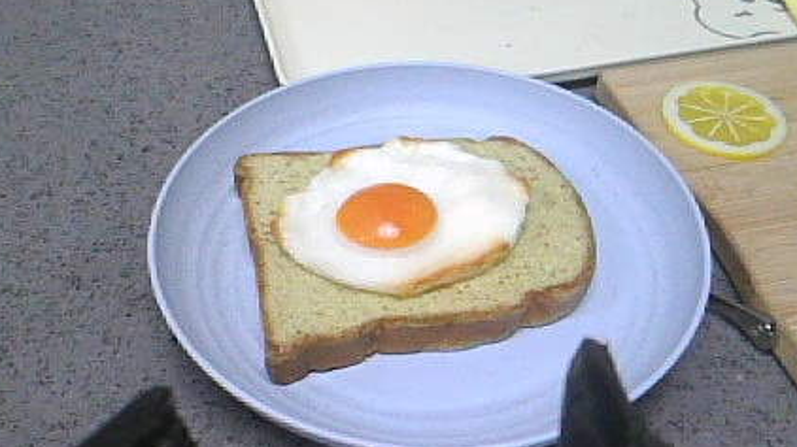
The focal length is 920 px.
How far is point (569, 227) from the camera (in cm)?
38.7
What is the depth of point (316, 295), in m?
0.359
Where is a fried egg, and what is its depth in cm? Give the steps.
Pixel: (406, 215)
Edges: (284, 246), (526, 185)
Span in pixels = √((526 − 284)² + (246 − 185)²) = 250 px
Actual span ≈ 10.5 cm
Depth = focal length × actual span ÷ span in pixels = 920 × 10.5 ÷ 250 = 38.6 cm
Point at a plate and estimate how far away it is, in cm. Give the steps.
Pixel: (488, 400)
Edges: (150, 262), (711, 262)
Span in pixels = 711 − 150 = 561 px
Actual span ≈ 22.0 cm
Depth = focal length × actual span ÷ span in pixels = 920 × 22.0 ÷ 561 = 36.1 cm
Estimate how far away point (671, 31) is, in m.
0.535
